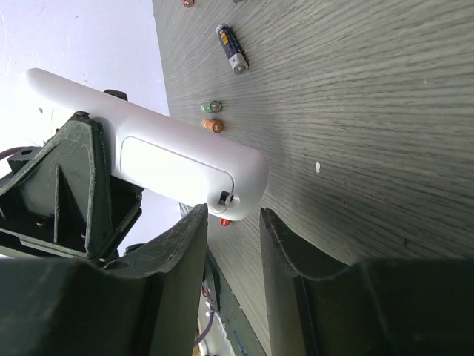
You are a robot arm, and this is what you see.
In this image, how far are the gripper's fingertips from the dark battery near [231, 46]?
The dark battery near [231, 46] is 10.6 cm away.
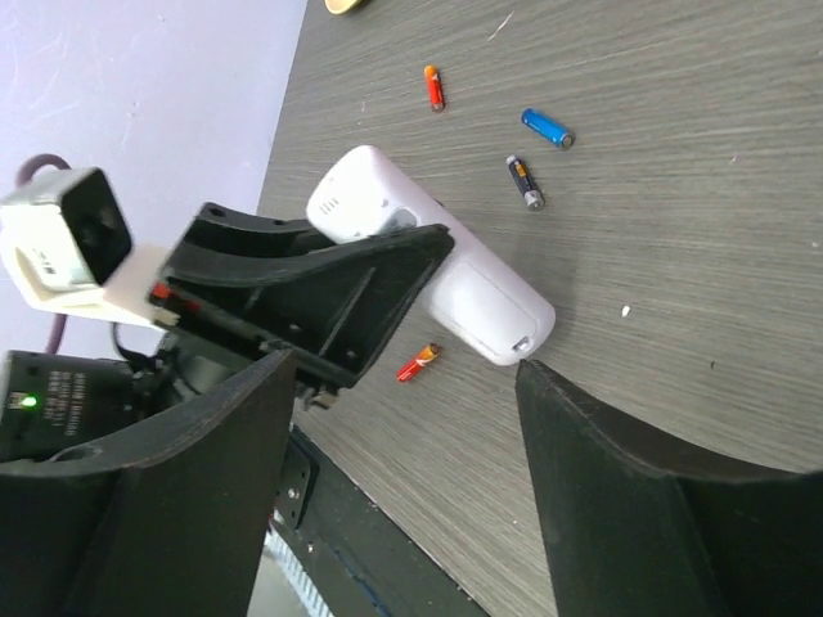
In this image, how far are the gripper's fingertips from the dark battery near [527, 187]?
The dark battery near [527, 187] is 19.9 cm away.
